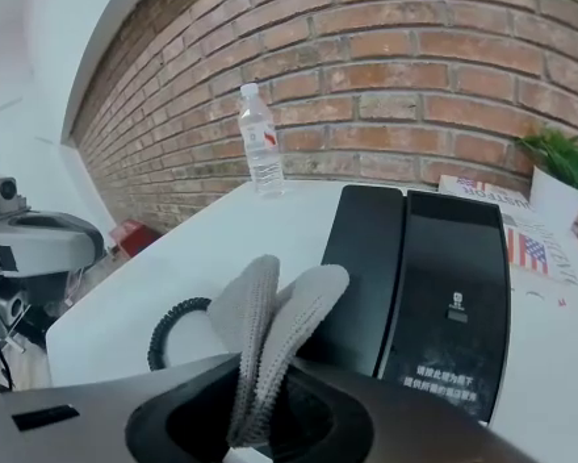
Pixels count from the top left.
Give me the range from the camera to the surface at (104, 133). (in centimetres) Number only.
88.3
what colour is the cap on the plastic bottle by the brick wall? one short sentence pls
The bottle cap is white.
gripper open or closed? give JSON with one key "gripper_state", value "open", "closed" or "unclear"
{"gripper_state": "closed"}
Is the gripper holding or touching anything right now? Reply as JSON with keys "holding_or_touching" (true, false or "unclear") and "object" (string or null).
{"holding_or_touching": false, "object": null}
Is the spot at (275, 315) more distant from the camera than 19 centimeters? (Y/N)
N.
